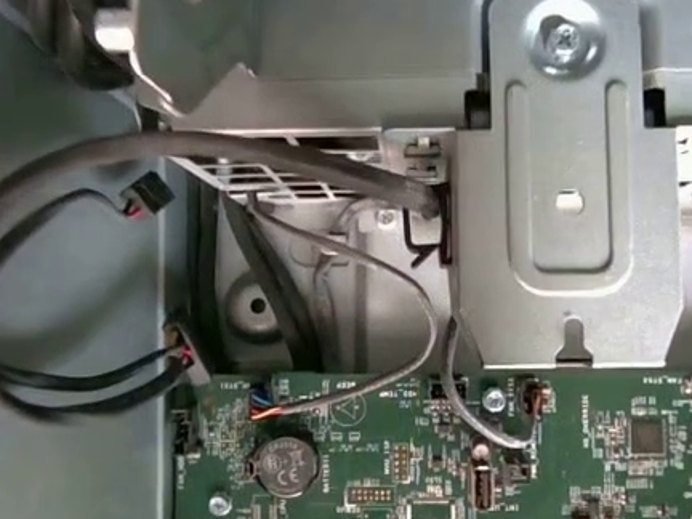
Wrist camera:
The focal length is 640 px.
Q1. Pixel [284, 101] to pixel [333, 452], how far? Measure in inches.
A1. Roughly 5 inches in a straight line.

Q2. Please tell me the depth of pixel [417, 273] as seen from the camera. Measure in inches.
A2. It's roughly 9 inches from the lens.

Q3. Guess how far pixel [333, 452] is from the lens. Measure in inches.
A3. It's roughly 9 inches from the lens.

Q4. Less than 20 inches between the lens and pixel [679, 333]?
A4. Yes.

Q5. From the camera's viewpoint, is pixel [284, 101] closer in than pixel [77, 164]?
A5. No.

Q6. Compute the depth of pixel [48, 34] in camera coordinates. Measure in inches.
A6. Its depth is about 6 inches.

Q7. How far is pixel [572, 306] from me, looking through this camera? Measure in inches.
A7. Its depth is about 5 inches.

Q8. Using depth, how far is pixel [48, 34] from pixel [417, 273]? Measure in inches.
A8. Just about 5 inches.

